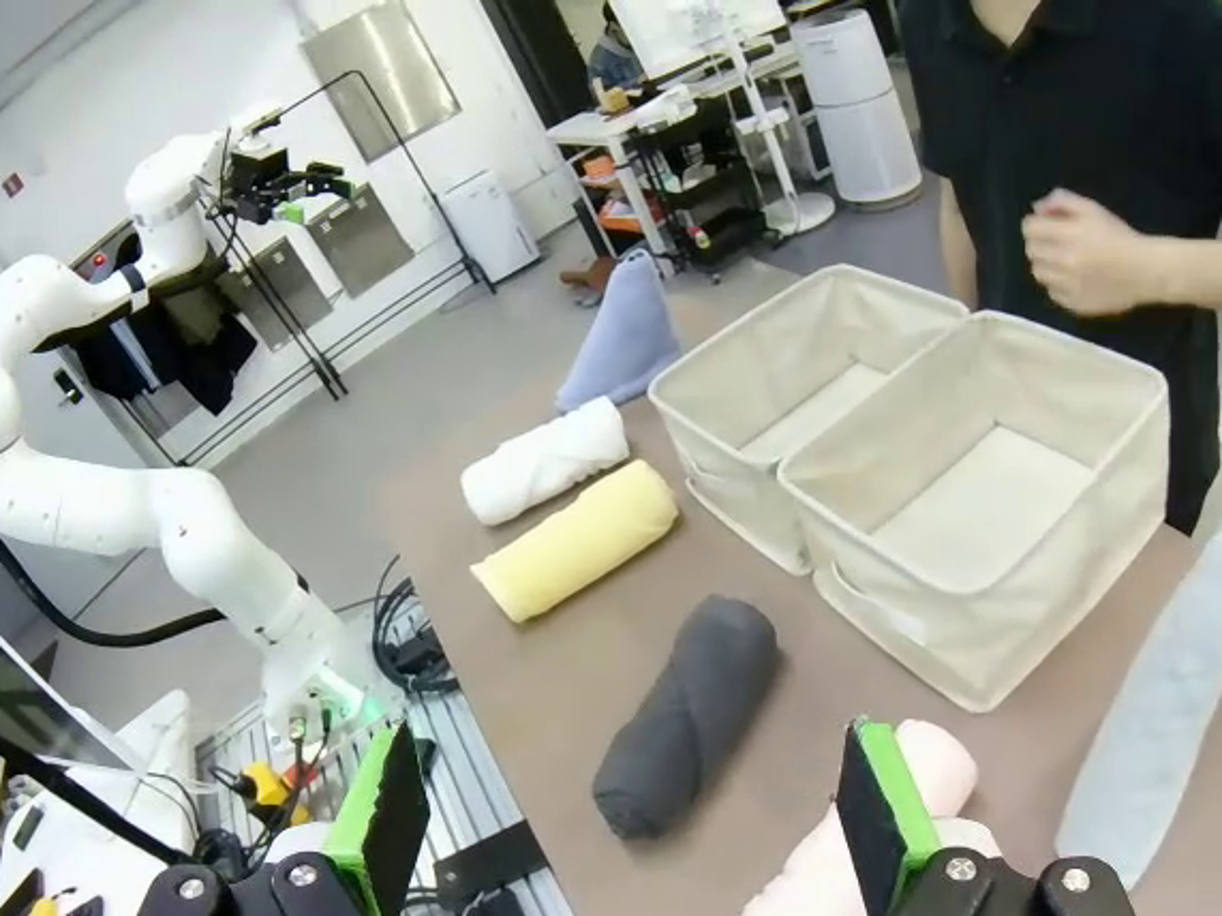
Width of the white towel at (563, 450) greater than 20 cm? No.
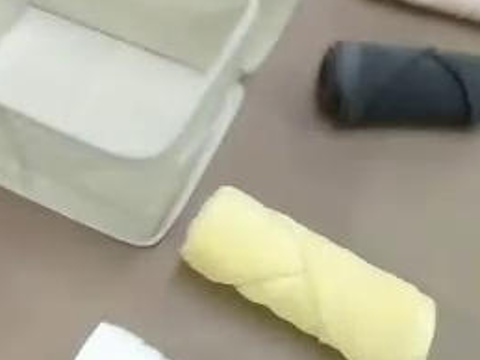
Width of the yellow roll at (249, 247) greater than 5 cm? Yes.
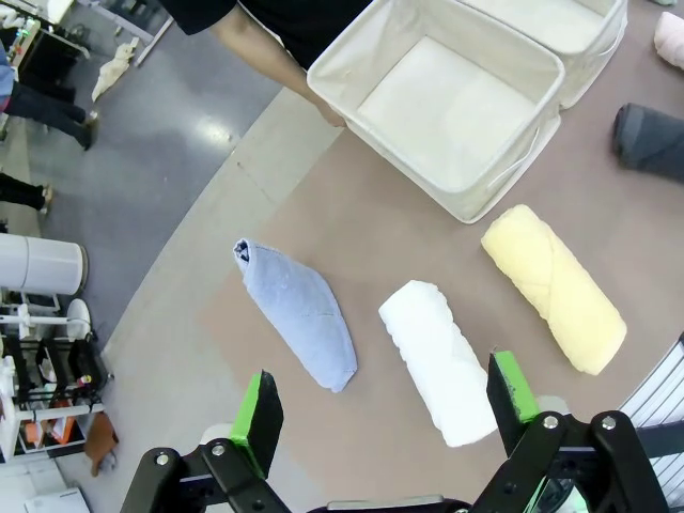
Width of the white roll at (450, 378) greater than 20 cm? No.
